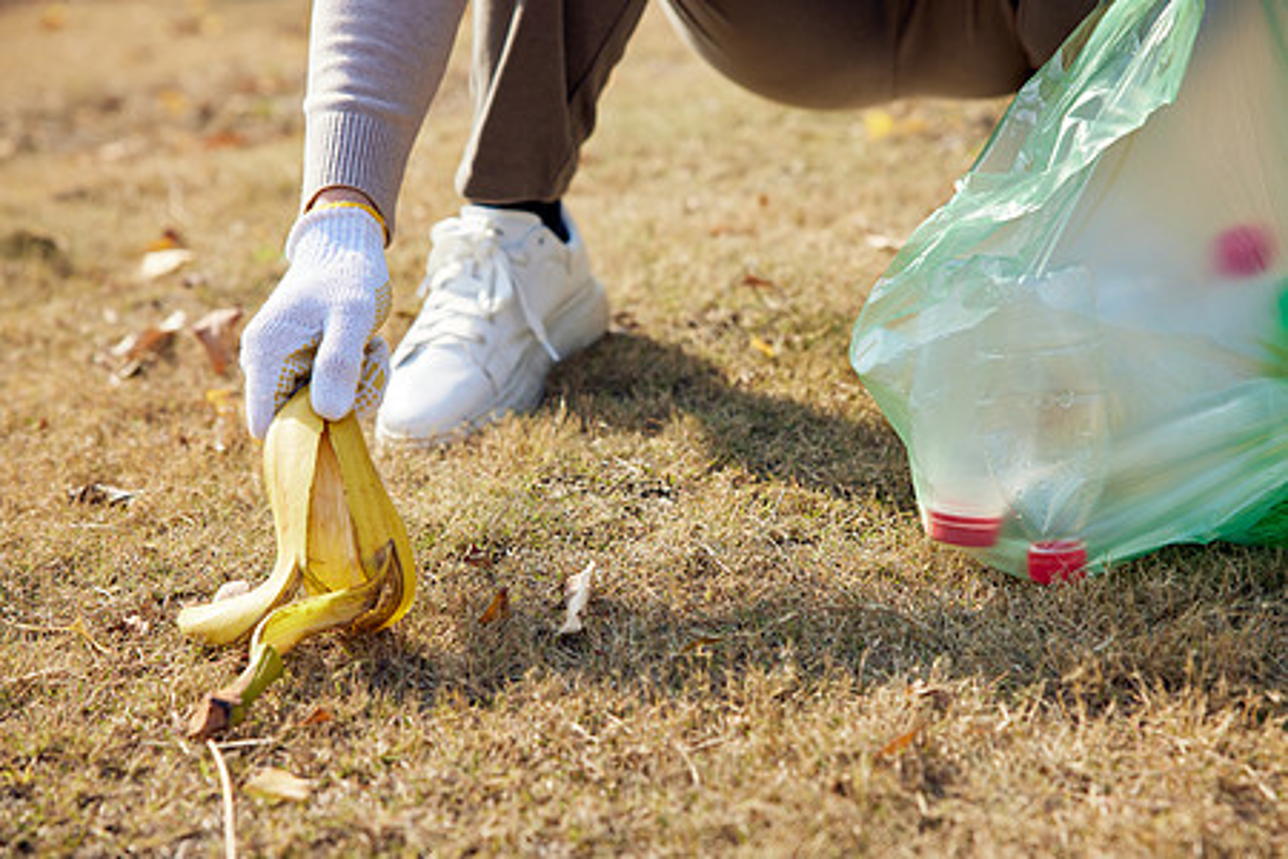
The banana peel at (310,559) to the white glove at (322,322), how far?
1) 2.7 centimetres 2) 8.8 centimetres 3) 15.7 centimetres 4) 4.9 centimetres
3
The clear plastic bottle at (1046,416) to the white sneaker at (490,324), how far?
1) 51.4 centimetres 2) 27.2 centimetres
1
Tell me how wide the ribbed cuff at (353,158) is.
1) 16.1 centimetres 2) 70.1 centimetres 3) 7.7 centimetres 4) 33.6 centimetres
3
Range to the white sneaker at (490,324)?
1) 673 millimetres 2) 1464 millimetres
2
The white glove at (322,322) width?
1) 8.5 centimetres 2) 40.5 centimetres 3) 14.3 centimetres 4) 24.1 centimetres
1
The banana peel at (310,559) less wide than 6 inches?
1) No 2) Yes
2
